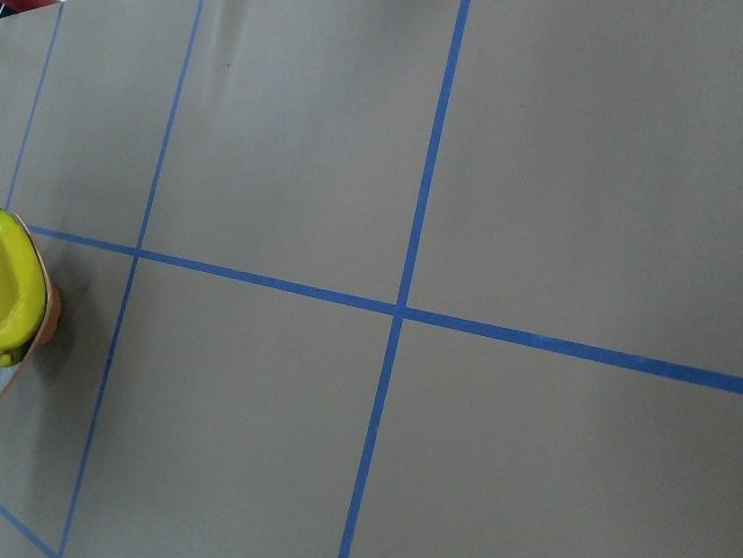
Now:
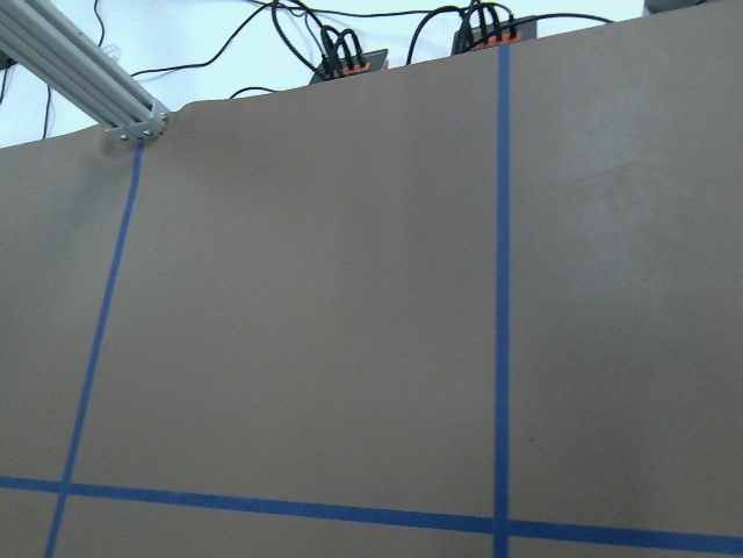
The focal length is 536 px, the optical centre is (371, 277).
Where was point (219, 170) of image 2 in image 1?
out of view
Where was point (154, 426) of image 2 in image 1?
[511, 260]
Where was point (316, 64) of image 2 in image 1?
out of view
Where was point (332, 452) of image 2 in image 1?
out of view
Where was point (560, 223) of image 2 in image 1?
out of view
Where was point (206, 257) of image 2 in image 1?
[585, 67]
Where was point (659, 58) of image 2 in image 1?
out of view
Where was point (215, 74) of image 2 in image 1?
out of view
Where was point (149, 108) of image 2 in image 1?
out of view
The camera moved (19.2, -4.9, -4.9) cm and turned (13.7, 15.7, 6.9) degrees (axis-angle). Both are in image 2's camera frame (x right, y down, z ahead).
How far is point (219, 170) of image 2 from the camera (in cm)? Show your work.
Match in image 1: out of view, so can't triangulate
Estimated depth ≈ 55.6 cm
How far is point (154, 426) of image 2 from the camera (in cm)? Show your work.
Match in image 1: (511, 260)
Lens distortion: small
Without the rotation = (511, 260) rotated by (-13.7, -15.7, -6.9) degrees = (367, 381)
Parallax in x = 367 − 154 = 213 px
Pixels from centre = 367 − 371 = -4 px
Depth = (focal length × move right − pixels from centre × move ahead) ÷ parallax = (536 × 19.2 − (-4) × (-4.9)) ÷ 213 = (10291.2 − 19.6) ÷ 213 = 10271.6 ÷ 213 = 48.2 cm
